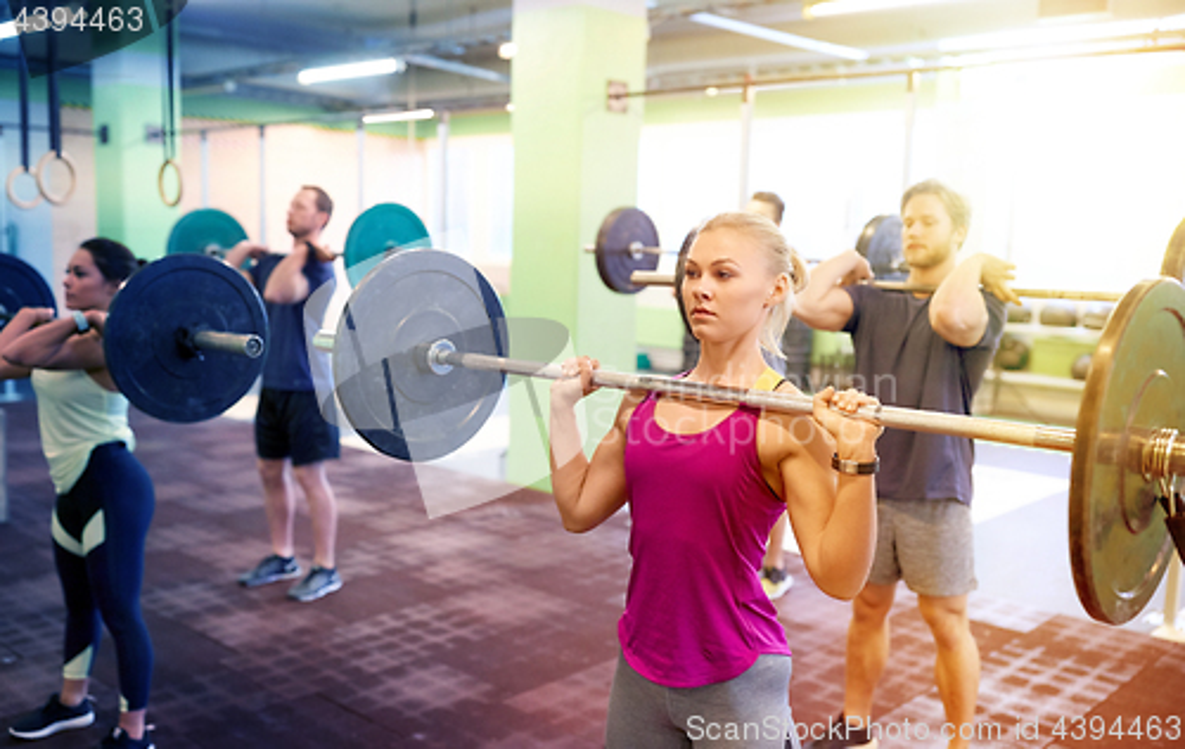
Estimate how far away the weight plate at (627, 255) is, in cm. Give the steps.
Edge pixels: (627, 206), (627, 294)
True size ≈ 38.7 cm
Size in pixels = 294 - 206 = 88 px
Focal length ≈ 940 px
Distance from the camera = focal length * true size / size in pixels = 940 * 38.7 / 88 = 413.4 cm
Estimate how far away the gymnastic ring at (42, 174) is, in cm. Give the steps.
Edge pixels: (55, 150), (55, 205)
True size ≈ 25.4 cm
Size in pixels = 205 - 150 = 55 px
Distance from the camera = focal length * true size / size in pixels = 940 * 25.4 / 55 = 434.1 cm
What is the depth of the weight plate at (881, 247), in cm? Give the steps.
Edge pixels: (881, 214), (881, 279)
True size ≈ 23.9 cm
Size in pixels = 279 - 214 = 65 px
Distance from the camera = focal length * true size / size in pixels = 940 * 23.9 / 65 = 345.6 cm
